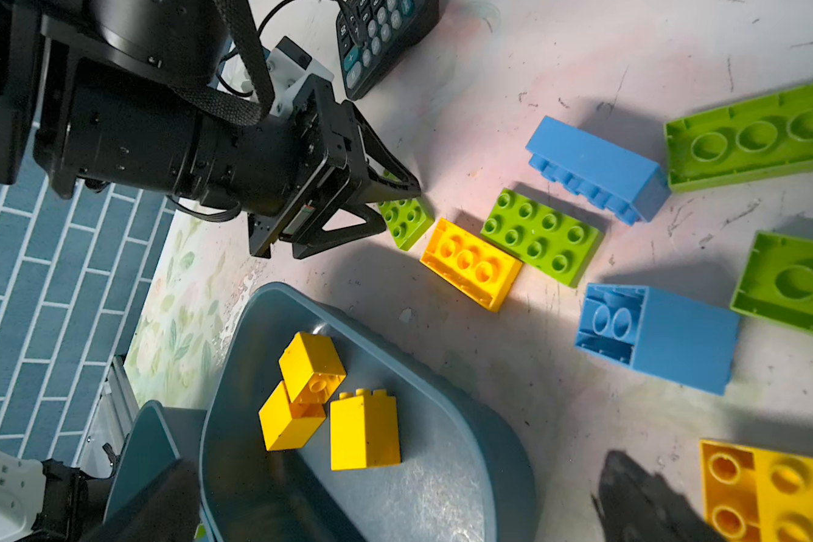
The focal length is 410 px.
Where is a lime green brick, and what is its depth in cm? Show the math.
Location: (805, 129)
Edges: (759, 98), (777, 175)
Size in the image = √((777 - 759)² + (175 - 98)²) = 79 px
True size ≈ 3.4 cm
Distance from the camera = focal length × true size / size in the image = 410 × 3.4 / 79 = 17.6 cm
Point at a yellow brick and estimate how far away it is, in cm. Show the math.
Location: (363, 415)
Edges: (330, 431), (396, 425)
Size in the image = √((396 - 330)² + (431 - 425)²) = 66 px
True size ≈ 4.3 cm
Distance from the camera = focal length × true size / size in the image = 410 × 4.3 / 66 = 26.7 cm
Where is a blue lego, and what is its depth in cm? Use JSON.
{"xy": [602, 172], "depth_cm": 19.4}
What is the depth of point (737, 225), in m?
0.179
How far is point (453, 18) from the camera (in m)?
0.336
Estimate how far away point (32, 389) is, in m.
0.678
